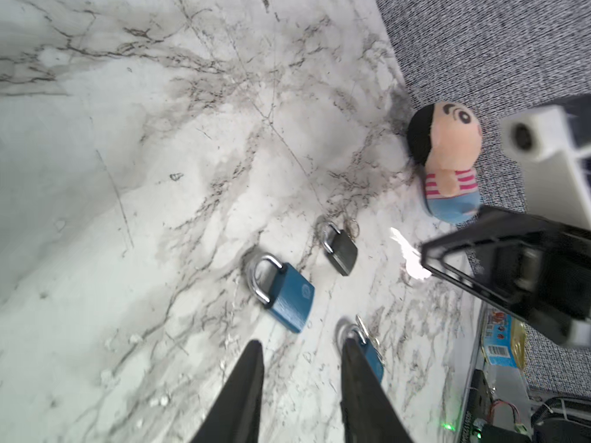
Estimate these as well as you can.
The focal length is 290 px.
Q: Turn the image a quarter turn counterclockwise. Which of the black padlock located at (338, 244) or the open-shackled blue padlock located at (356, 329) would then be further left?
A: the black padlock
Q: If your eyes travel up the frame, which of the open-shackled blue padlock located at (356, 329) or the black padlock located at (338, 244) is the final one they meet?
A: the black padlock
